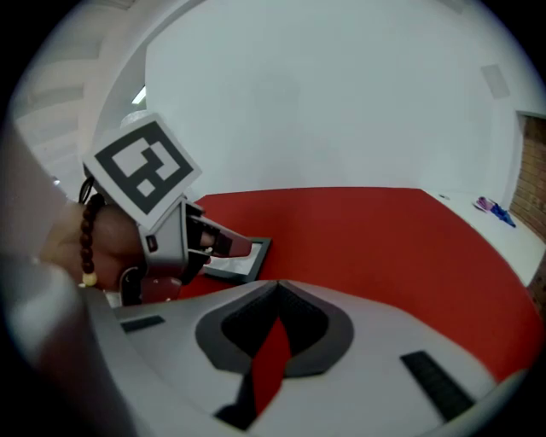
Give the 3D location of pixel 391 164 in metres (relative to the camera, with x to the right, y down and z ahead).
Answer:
(0.505, -0.228, 0.425)

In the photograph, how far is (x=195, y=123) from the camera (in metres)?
0.55

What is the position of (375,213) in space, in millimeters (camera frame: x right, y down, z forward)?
(292, -8, 319)

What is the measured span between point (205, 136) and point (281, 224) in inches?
25.27

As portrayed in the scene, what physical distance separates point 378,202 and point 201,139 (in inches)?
34.27

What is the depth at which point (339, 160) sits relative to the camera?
0.49m

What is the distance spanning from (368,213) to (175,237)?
41.9 centimetres

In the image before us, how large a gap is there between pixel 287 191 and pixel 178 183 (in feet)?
1.68

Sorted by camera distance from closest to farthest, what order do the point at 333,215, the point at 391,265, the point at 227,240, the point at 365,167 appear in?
the point at 227,240, the point at 391,265, the point at 333,215, the point at 365,167

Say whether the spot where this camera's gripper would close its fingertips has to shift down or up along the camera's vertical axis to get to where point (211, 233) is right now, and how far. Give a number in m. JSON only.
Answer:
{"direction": "up", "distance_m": 0.036}

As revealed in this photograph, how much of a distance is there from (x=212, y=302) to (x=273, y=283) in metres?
0.05

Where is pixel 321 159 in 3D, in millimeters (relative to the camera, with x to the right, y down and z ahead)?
(198, -247, 509)

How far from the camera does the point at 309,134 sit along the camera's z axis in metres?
0.47

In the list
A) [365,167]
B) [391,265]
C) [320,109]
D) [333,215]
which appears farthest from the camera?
[365,167]

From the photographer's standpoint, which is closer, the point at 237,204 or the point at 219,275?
the point at 219,275

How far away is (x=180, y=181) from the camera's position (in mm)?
83

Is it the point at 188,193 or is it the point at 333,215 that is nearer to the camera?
the point at 333,215

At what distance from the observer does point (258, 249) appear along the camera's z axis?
25.8cm

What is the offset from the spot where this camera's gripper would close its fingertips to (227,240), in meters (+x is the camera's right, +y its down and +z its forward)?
(-0.047, -0.026, 0.032)

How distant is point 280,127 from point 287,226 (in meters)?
0.43

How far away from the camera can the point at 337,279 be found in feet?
0.60

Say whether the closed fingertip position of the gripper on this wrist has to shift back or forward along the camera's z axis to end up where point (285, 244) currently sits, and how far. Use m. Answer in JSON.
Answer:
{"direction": "forward", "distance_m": 0.169}

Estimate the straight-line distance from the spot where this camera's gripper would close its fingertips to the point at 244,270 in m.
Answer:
0.12

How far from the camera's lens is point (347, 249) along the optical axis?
232 mm

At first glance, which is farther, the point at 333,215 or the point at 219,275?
the point at 333,215

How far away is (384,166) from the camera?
0.44 m

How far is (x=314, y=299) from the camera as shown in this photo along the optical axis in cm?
6.9
